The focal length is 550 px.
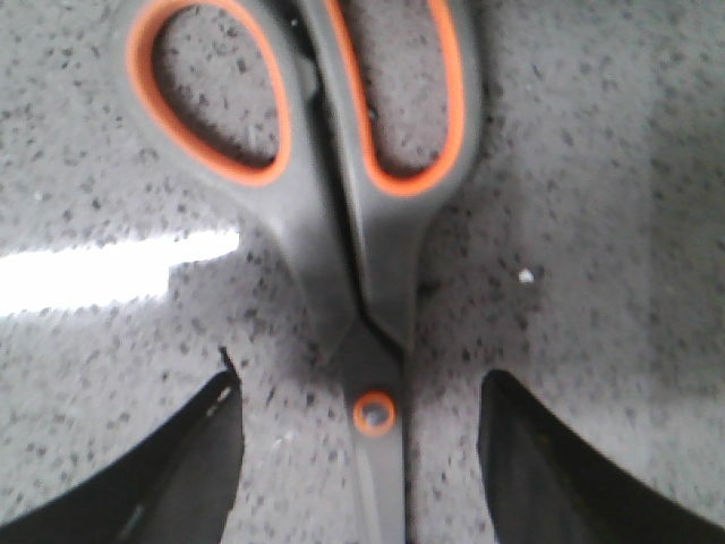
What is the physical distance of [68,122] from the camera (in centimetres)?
13.4

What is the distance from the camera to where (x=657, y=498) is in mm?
74

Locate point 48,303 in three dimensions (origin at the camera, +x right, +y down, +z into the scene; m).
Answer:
(-0.081, 0.011, 0.143)

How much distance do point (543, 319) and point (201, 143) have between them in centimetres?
9.7

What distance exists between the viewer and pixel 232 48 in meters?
0.130

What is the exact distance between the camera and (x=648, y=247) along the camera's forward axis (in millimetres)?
145

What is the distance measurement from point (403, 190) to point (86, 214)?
79 mm

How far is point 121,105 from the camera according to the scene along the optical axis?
130 millimetres

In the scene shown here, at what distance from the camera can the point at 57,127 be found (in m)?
0.134

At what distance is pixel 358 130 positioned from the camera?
0.128m

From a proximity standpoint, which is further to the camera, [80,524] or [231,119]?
[231,119]

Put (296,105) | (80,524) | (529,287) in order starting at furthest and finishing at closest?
1. (529,287)
2. (296,105)
3. (80,524)

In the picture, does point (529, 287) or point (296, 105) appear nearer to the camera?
point (296, 105)

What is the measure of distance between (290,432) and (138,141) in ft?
0.281

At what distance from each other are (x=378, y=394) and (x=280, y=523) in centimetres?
5.2

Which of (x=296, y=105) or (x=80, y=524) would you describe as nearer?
(x=80, y=524)

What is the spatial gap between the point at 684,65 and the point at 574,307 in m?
0.065

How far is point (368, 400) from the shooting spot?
142 mm

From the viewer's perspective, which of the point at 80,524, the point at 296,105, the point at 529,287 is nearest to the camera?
the point at 80,524

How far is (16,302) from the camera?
0.143 meters

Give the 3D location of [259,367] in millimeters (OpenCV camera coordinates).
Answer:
(-29, 29, 149)

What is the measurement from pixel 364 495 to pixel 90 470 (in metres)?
0.076

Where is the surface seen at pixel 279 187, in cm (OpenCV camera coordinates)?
(-2.0, -1.7, 12.8)
